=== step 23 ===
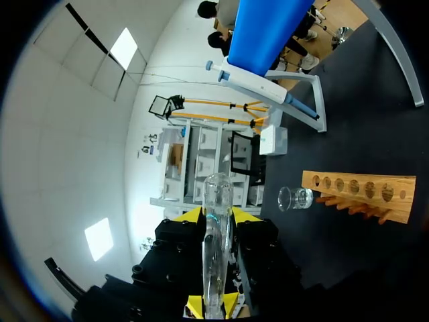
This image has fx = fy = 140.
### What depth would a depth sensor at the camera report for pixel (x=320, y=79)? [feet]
approximately 0.9ft

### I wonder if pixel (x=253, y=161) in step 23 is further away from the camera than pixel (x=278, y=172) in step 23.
yes

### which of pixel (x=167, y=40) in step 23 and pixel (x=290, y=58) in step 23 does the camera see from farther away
pixel (x=167, y=40) in step 23

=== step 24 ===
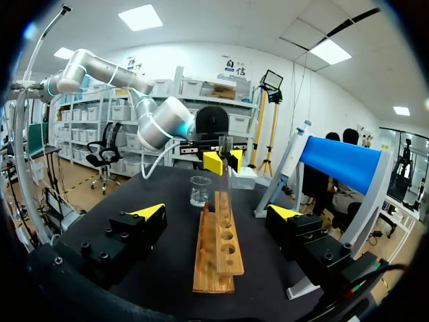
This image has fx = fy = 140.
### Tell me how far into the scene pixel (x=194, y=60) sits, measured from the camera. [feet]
approximately 6.9ft

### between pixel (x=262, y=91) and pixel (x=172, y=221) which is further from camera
pixel (x=262, y=91)

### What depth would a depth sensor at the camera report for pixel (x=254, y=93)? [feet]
approximately 7.3ft

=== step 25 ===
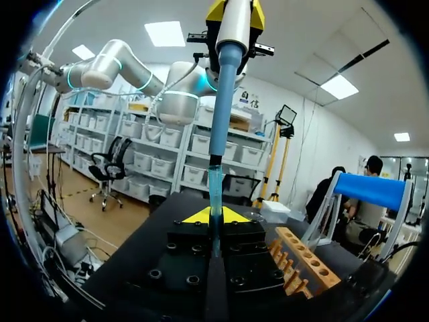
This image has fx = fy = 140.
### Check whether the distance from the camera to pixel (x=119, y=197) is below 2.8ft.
no

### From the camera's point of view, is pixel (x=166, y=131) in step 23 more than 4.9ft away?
yes

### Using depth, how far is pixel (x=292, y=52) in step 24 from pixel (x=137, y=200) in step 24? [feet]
approximately 9.7ft

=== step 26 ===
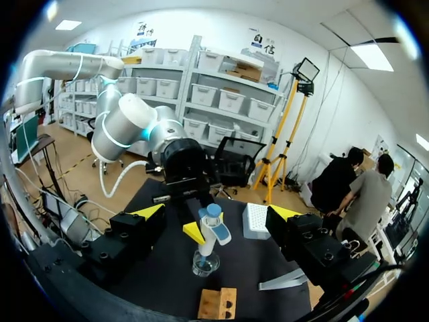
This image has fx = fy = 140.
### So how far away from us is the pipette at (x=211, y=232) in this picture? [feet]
approximately 0.5ft

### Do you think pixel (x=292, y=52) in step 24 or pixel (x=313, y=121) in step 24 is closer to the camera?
pixel (x=292, y=52) in step 24

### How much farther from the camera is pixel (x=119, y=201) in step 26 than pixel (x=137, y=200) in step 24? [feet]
2.7ft

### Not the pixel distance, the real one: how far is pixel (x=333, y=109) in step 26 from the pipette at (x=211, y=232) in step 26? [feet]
approximately 9.2ft

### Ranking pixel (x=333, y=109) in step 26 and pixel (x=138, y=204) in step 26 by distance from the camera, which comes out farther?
pixel (x=333, y=109) in step 26

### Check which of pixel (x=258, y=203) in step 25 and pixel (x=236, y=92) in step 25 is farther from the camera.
pixel (x=236, y=92) in step 25

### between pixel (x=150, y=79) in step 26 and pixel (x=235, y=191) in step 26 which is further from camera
pixel (x=235, y=191) in step 26

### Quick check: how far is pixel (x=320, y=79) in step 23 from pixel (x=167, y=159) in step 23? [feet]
approximately 6.3ft

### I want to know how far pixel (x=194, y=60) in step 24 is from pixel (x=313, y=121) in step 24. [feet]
approximately 8.5ft

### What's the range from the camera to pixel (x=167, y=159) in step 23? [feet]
approximately 6.3ft

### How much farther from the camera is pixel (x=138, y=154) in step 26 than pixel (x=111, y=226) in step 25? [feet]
3.3ft

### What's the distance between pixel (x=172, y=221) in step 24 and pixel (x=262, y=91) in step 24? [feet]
approximately 6.1ft

